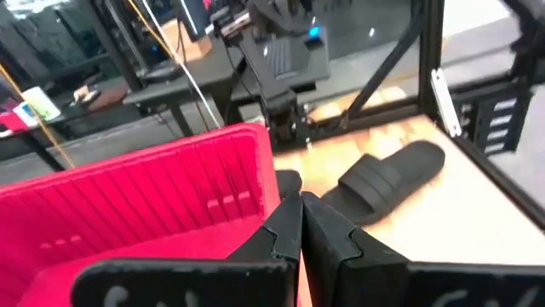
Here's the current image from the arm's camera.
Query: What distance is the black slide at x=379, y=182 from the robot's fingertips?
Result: 41.6 cm
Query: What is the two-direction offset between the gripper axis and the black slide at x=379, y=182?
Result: 17.3 cm right, 15.5 cm down
